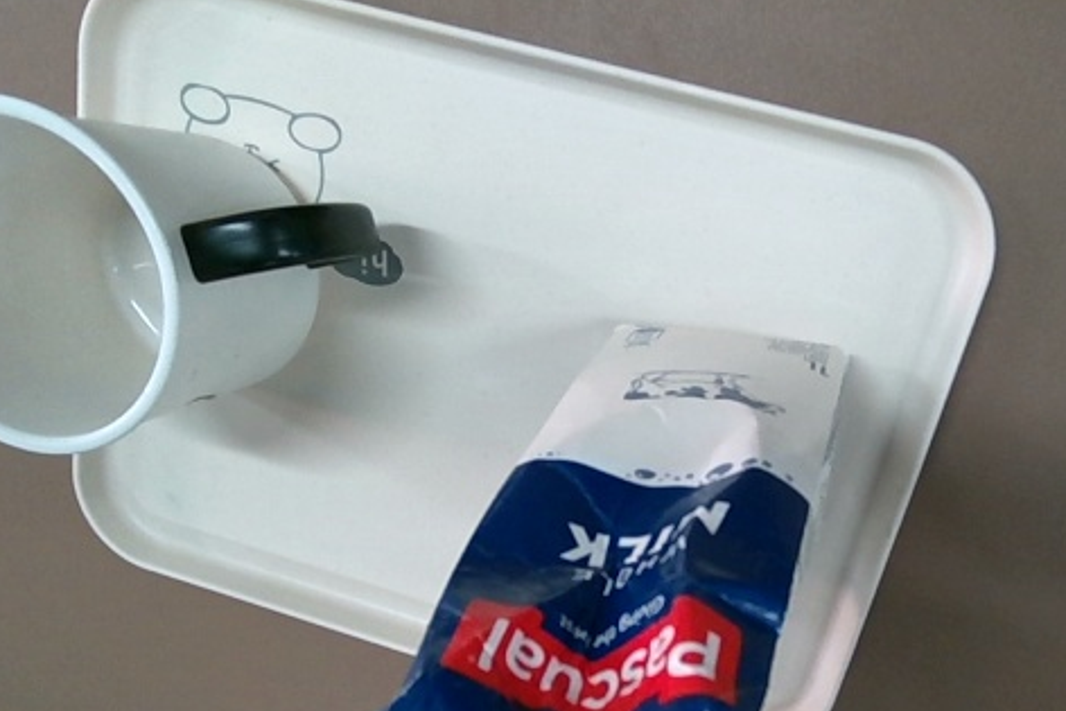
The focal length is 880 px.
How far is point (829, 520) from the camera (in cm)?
30.3
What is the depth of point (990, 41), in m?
0.256
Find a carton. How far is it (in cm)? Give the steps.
Position in the image: (642, 594)
Edge pixels: (421, 650), (759, 709)
Size in the image = sqrt((759 - 421)**2 + (709 - 650)**2) = 343 px
True size ~ 4.7 cm
Depth = focal length * true size / size in the image = 880 * 4.7 / 343 = 12.1 cm
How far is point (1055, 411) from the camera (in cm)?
28.4
